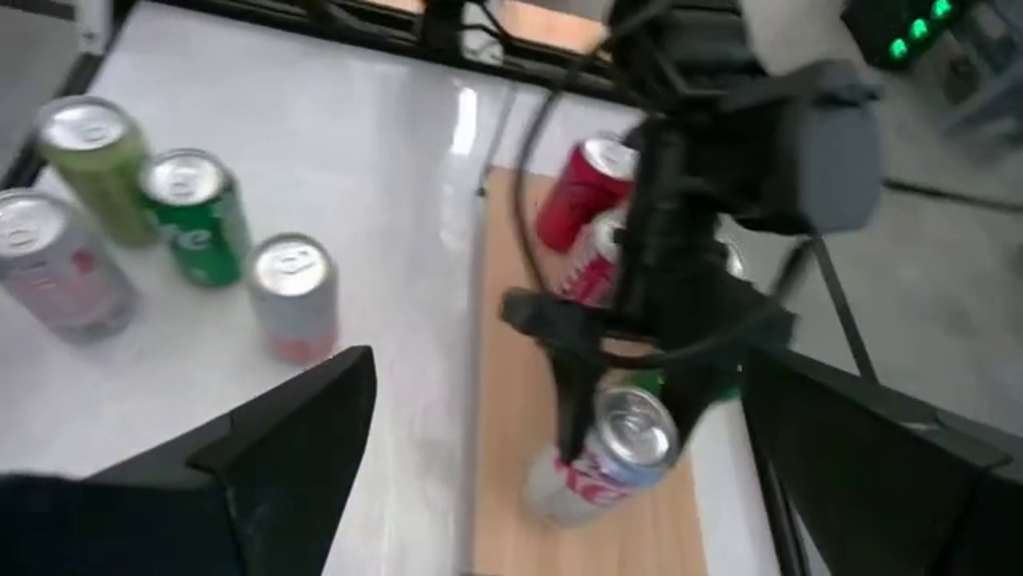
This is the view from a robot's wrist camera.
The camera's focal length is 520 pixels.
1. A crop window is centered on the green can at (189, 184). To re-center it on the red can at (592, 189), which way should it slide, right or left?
right
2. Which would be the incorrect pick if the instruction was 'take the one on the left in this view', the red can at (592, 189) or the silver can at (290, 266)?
the red can
